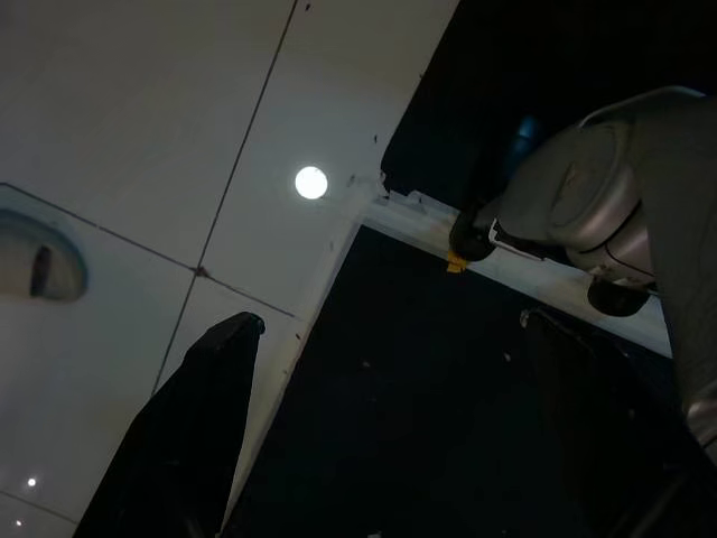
depth from camera for pixel (233,299)
approx. 63.9 cm
Is pixel (251,346) nearer the camera than pixel (597,243), or is it the reverse?
pixel (251,346)
Can you estimate how far pixel (597,243) is from pixel (473,207)?
approx. 34.8 cm
Compute the depth of pixel (671,497) in camera coordinates.
approx. 6.3 cm
How far would I have to move to get from pixel (379,225) to pixel (251,346) in a straight line?
approx. 50.2 cm
